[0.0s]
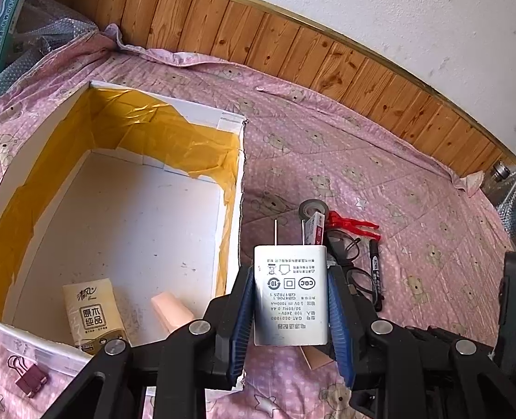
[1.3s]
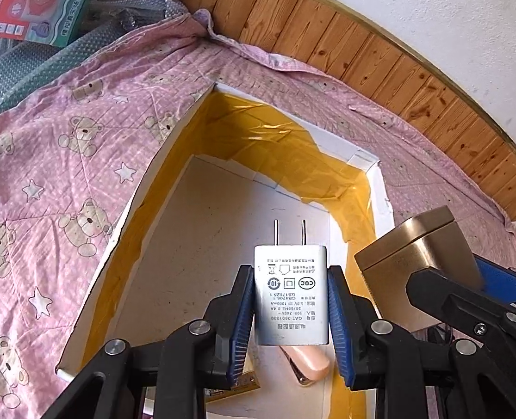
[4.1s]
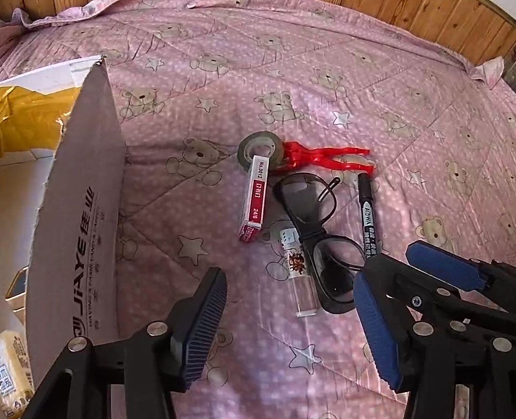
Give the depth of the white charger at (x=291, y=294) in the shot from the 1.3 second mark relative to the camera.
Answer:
approx. 10.9 centimetres
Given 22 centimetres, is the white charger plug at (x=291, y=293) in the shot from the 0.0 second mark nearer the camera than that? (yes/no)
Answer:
yes
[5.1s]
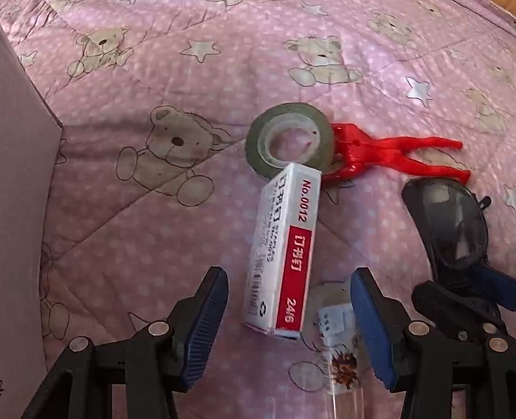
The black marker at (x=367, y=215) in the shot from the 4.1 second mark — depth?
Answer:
approx. 27.6 centimetres
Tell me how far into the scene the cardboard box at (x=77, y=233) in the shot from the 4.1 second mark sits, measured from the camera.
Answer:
approx. 15.6 centimetres
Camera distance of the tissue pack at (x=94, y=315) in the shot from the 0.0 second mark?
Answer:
approx. 22.1 centimetres
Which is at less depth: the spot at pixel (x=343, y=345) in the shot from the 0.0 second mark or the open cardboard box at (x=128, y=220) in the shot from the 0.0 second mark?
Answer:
the spot at pixel (x=343, y=345) in the shot from the 0.0 second mark
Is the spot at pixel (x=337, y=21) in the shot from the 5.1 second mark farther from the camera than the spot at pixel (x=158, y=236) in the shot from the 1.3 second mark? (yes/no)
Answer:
no
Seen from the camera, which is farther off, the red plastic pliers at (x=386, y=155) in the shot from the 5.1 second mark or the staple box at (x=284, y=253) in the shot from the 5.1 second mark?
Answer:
the red plastic pliers
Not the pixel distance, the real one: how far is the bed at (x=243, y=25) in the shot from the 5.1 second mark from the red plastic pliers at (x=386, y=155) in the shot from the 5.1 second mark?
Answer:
approx. 15.4 centimetres
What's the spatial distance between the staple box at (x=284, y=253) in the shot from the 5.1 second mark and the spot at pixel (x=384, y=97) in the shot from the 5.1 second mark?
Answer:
approx. 15.5 centimetres
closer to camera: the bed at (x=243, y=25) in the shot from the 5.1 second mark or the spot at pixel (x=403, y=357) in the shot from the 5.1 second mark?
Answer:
the spot at pixel (x=403, y=357) in the shot from the 5.1 second mark
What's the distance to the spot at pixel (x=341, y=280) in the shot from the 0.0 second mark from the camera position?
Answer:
approx. 10.5 centimetres
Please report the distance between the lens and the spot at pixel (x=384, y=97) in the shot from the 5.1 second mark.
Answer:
approx. 18.8 centimetres
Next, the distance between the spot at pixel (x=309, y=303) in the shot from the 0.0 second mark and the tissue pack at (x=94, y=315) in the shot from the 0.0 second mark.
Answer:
approx. 21.9 centimetres
